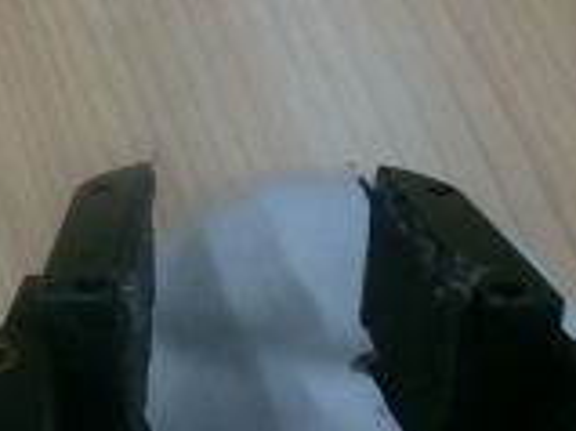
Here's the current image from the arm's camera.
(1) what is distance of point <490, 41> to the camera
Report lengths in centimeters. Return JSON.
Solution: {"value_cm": 17.1}
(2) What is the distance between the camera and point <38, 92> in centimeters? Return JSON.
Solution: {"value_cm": 14.5}
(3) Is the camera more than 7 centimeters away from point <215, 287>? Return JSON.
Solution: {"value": true}
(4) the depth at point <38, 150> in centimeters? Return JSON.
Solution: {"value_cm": 14.2}
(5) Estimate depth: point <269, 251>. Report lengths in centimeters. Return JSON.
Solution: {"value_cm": 14.3}
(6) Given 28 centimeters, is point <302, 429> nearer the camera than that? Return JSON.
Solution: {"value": true}
